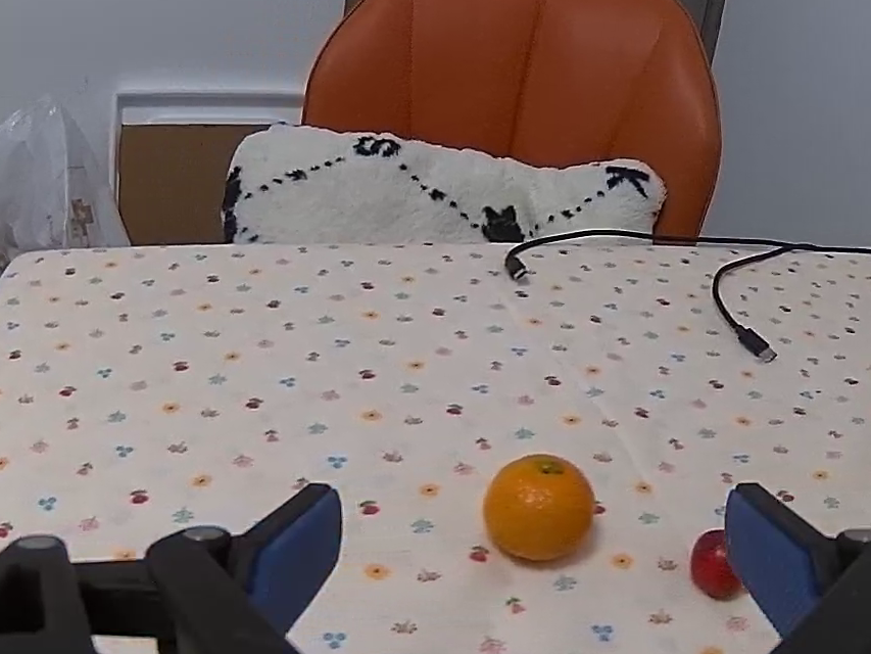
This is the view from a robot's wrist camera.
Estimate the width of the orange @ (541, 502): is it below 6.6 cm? Yes
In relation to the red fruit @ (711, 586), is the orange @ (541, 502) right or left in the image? Left
